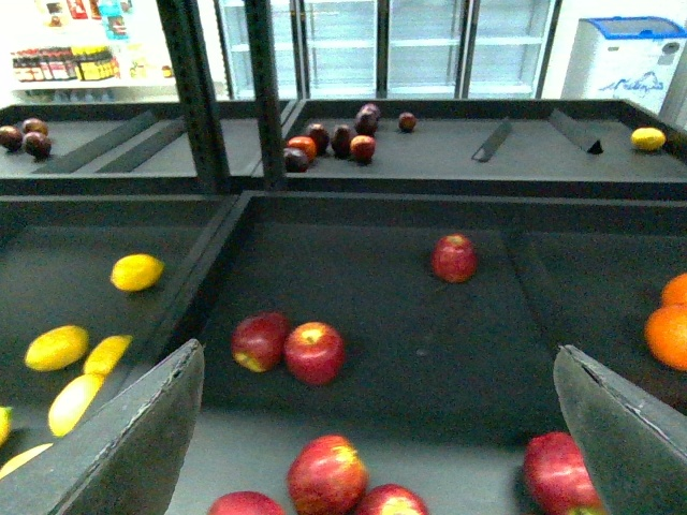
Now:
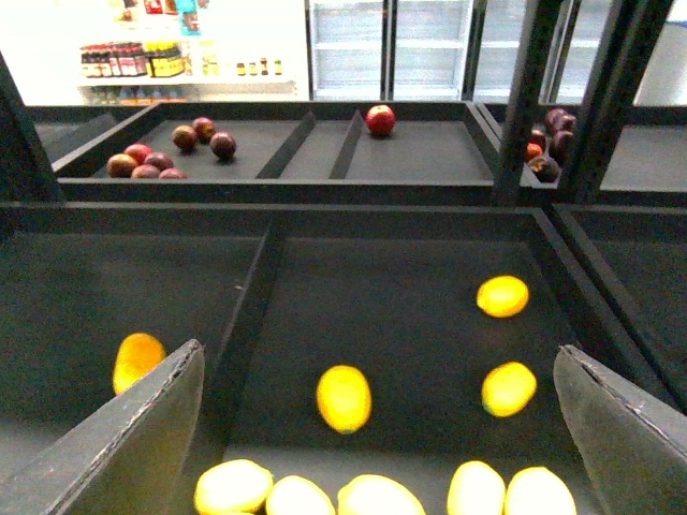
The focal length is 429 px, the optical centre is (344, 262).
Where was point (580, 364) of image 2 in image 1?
on the gripper
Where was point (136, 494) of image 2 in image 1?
on the gripper
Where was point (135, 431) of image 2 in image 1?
on the gripper
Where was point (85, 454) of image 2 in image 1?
on the gripper
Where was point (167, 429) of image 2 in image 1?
on the gripper
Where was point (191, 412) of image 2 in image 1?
on the gripper
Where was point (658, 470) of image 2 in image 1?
on the gripper
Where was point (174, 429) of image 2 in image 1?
on the gripper
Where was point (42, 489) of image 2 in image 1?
on the gripper
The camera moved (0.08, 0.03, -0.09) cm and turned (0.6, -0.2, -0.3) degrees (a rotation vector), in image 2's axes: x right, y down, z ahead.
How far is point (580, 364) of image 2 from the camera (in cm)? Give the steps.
Same point in image 1: it moves with the camera, so can't triangulate
Estimated depth ≈ 9.2 cm
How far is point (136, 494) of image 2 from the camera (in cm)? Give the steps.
Same point in image 1: it moves with the camera, so can't triangulate
Estimated depth ≈ 7.4 cm
